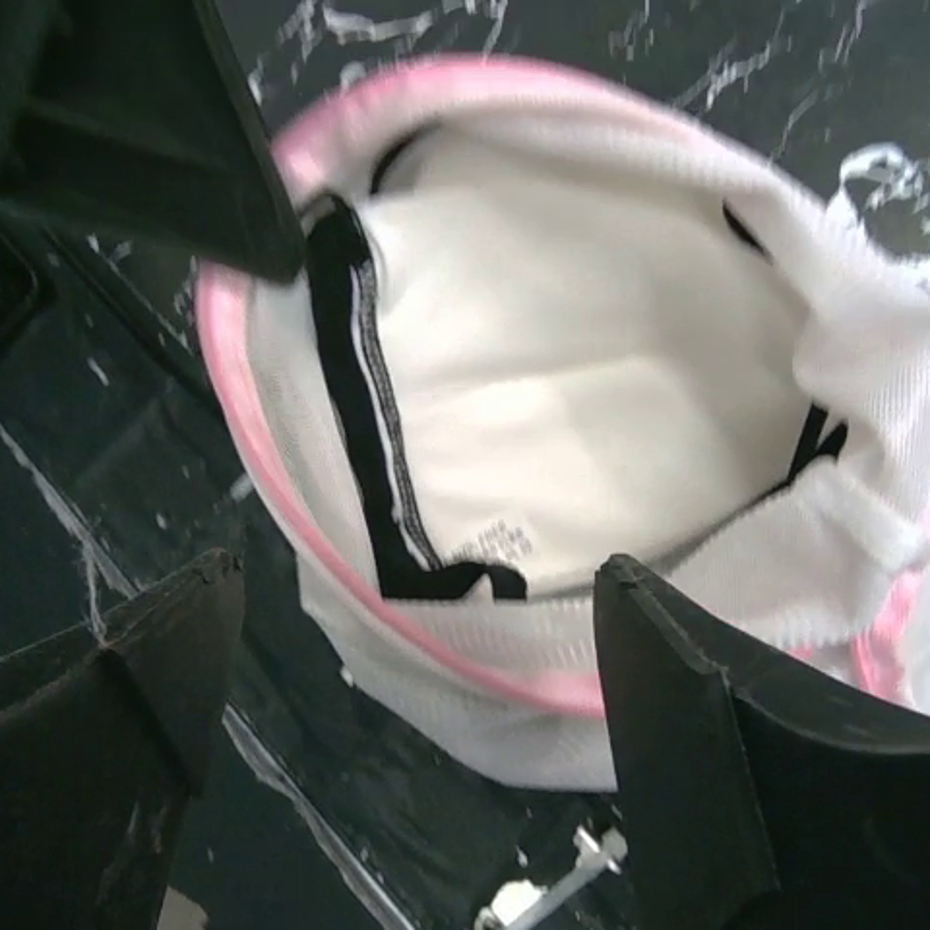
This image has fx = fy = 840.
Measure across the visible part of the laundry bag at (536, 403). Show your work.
True span ≈ 15.7 cm
Edge pixels: (304, 224), (846, 641)
Apparent span = sqrt((846 - 304)^2 + (641 - 224)^2) = 684 px
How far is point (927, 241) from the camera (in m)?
0.266
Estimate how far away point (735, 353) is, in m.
0.224
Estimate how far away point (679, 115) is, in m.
0.287
